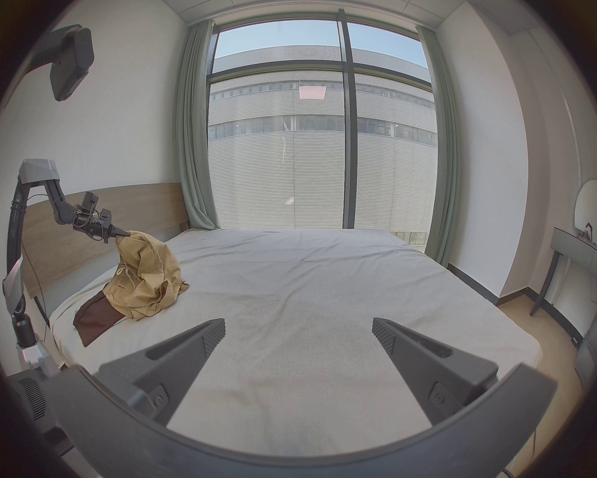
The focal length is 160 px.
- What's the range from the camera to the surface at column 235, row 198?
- It's about 152.4 cm away.
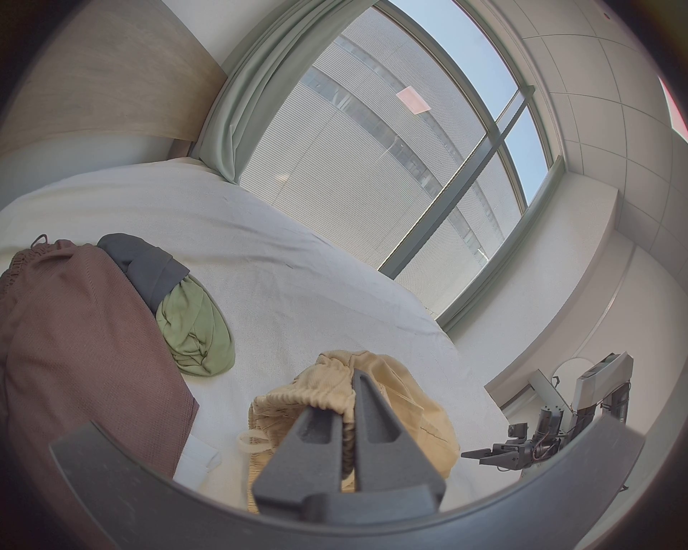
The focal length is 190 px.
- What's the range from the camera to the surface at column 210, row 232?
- It's about 40.1 cm away.
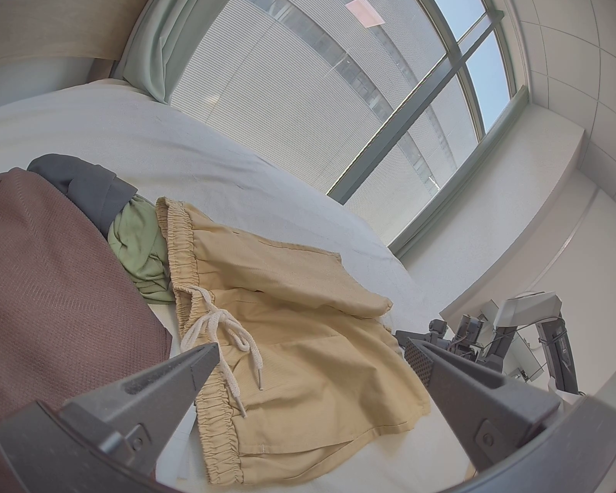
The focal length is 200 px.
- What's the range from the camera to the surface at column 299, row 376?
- It's about 21.1 cm away.
